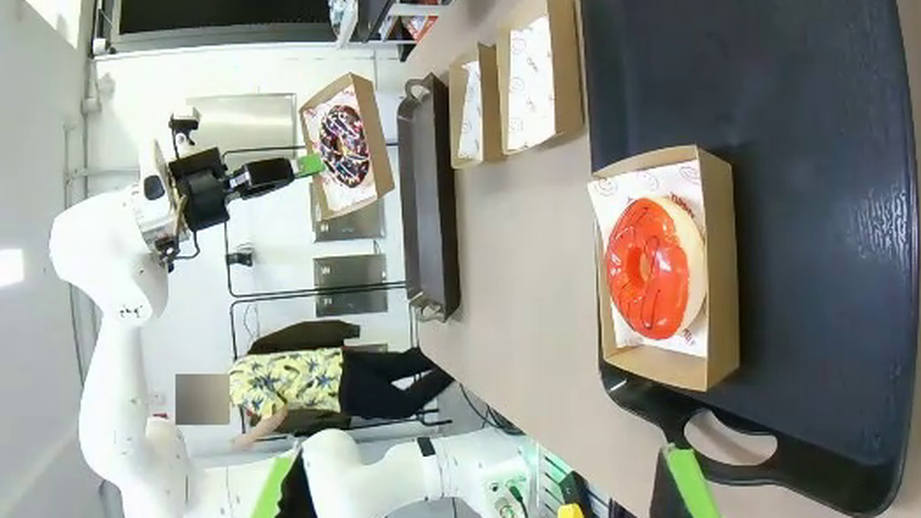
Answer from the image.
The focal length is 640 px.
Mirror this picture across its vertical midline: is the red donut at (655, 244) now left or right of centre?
left
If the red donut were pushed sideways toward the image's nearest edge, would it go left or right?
right
